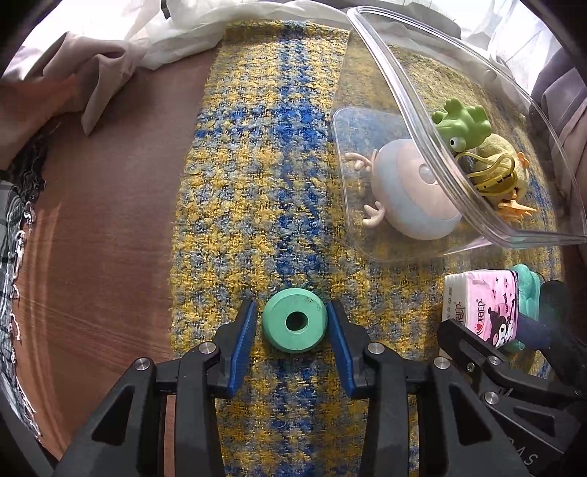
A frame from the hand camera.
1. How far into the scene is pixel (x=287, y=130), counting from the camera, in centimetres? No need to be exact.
It's 14 centimetres away.
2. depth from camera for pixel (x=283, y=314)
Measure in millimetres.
That's 105 millimetres.
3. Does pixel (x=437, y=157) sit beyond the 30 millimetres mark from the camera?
Yep.
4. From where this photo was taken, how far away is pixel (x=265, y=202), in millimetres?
About 128 millimetres.
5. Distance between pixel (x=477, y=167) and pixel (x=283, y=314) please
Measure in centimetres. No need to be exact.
18 centimetres
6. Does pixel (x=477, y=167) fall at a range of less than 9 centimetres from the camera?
Nope.
